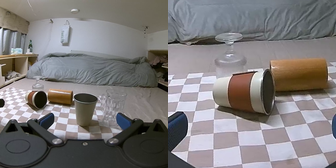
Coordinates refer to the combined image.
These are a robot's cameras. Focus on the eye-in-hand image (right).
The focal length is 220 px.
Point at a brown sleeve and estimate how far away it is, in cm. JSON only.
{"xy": [244, 93], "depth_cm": 37.8}
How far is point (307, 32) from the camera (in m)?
1.169
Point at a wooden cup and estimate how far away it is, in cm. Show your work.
Position in the image: (299, 73)
Edges: (298, 59), (300, 90)
Size in the image = √((300 − 298)² + (90 − 59)²) = 31 px
Physical size ≈ 6.8 cm
Distance = focal length × physical size / size in the image = 220 × 6.8 / 31 = 48.3 cm
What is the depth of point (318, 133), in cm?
34.1
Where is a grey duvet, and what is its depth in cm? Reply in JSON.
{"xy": [284, 3], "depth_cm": 118.2}
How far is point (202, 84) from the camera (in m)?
0.512
